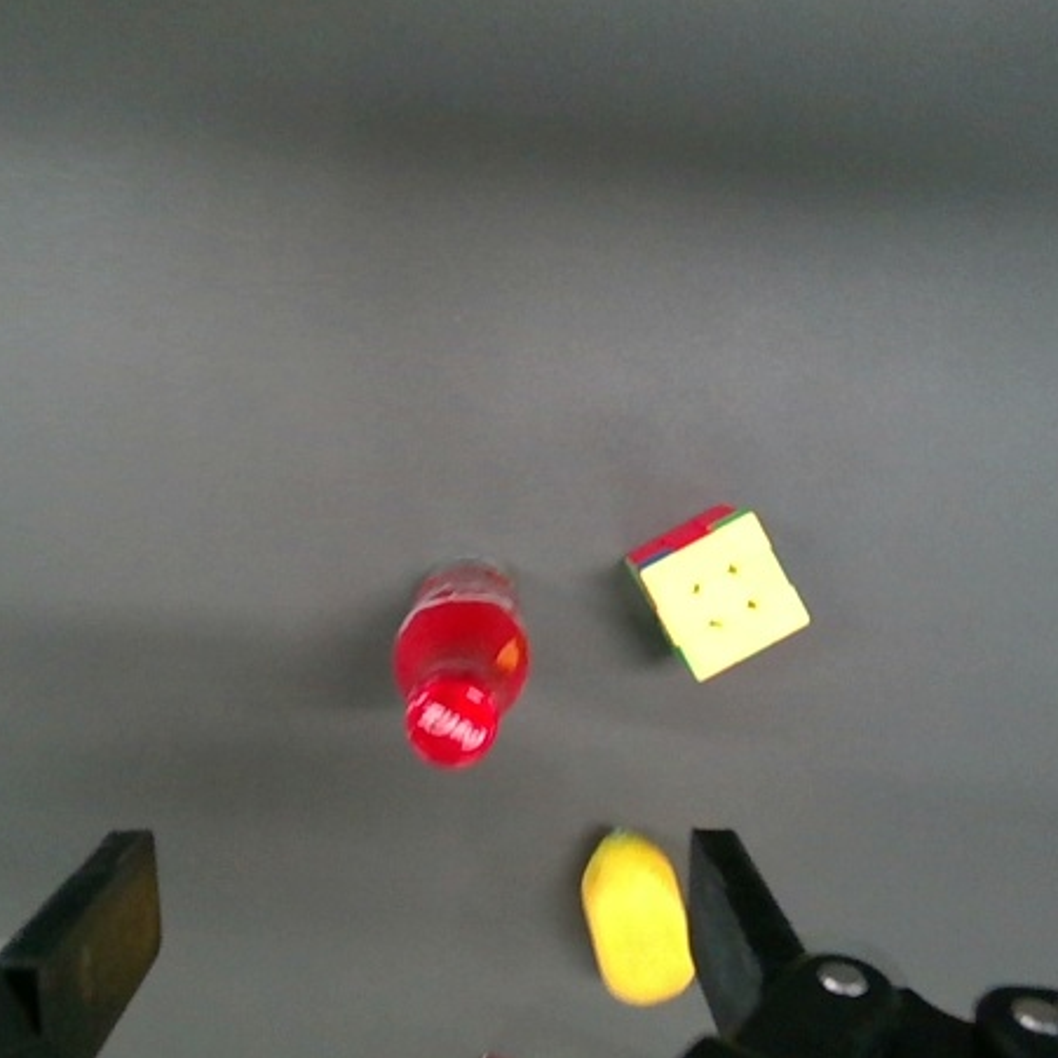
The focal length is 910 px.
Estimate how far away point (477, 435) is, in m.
0.441
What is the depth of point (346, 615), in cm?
45.0
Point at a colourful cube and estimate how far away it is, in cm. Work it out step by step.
Position in the image: (719, 587)
Edges: (661, 619), (775, 558)
Span in pixels = √((775 − 661)² + (619 − 558)²) = 129 px
Actual span ≈ 5.7 cm
Depth = focal length × actual span / span in pixels = 910 × 5.7 / 129 = 40.2 cm
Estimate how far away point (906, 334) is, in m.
0.435
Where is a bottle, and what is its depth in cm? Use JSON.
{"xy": [463, 639], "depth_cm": 31.2}
